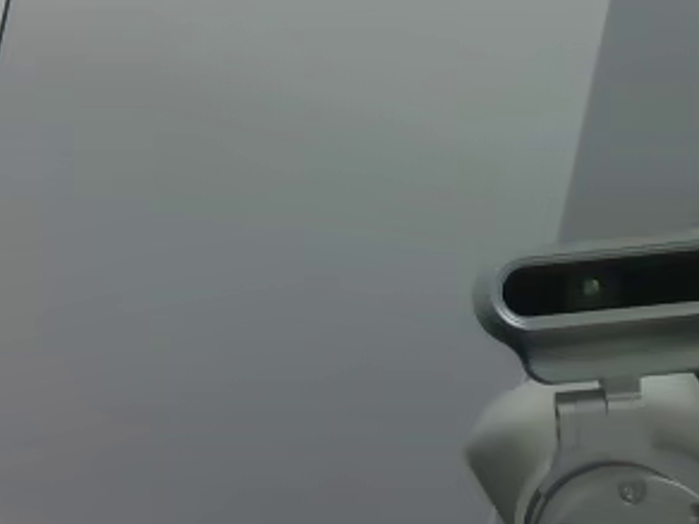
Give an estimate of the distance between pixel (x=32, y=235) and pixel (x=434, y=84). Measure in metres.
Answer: around 0.276 m
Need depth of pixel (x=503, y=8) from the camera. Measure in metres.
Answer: around 0.933 m
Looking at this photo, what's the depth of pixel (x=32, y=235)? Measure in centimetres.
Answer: around 93.2 cm
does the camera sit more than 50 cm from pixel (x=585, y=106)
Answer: yes
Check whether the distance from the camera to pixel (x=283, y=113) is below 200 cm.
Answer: yes
